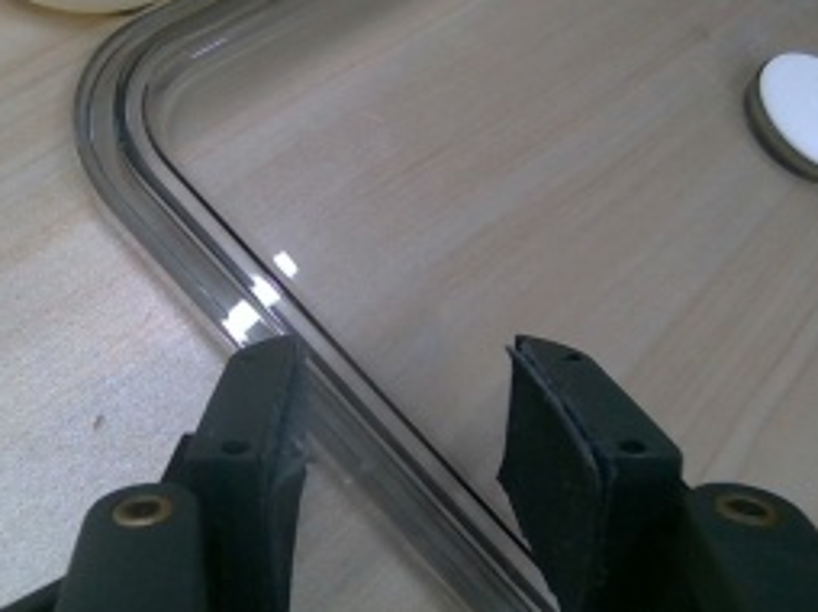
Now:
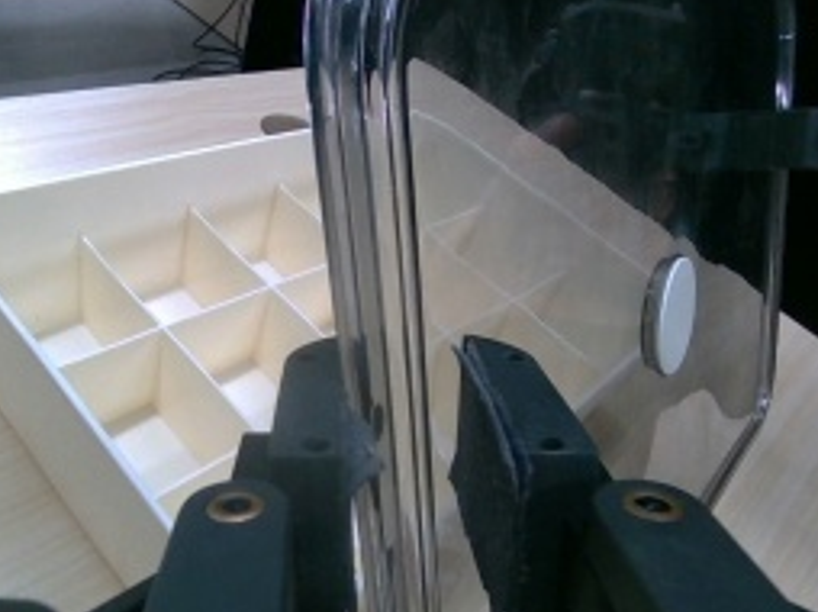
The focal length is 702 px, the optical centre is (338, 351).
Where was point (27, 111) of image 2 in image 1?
out of view
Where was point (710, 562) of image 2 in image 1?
on the gripper
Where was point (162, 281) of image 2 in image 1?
out of view
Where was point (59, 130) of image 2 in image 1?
out of view
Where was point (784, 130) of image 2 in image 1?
out of view
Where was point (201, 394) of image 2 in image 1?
out of view
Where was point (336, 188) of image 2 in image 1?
moved
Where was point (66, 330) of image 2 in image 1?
out of view
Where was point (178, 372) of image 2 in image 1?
out of view
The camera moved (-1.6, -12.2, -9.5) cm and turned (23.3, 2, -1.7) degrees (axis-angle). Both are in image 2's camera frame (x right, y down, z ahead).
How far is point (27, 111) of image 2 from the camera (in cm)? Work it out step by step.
Match in image 1: out of view, so can't triangulate
Estimated depth ≈ 44.1 cm
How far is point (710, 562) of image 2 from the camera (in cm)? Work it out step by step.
Match in image 1: it moves with the camera, so can't triangulate
Estimated depth ≈ 6.2 cm
